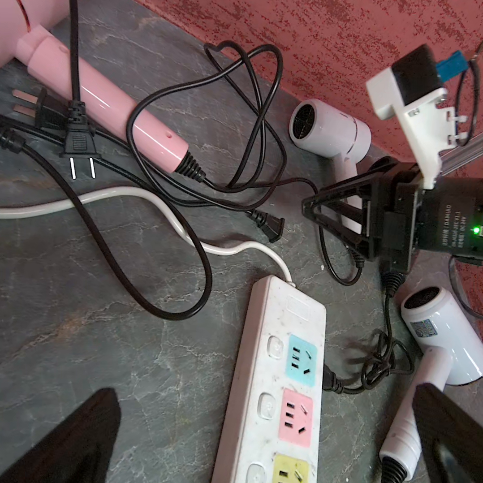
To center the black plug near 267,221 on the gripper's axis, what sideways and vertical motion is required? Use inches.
Right by 0.1 inches and down by 2.2 inches
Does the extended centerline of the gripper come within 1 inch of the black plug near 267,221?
No
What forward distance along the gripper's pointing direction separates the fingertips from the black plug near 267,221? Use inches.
9.4 inches
